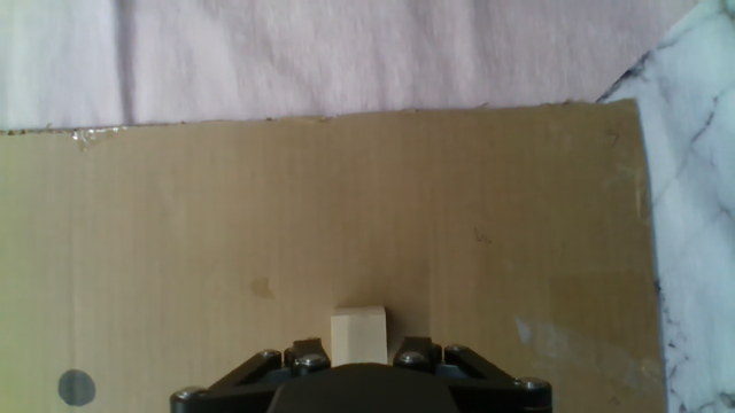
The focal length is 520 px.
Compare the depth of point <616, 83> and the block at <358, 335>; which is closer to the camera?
the block at <358, 335>
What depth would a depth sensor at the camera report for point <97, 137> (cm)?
around 32.2cm
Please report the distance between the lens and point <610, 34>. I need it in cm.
around 33.8cm
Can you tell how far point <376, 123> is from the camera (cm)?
around 32.6cm
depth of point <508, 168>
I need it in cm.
around 32.5cm
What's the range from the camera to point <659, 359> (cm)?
around 32.0cm
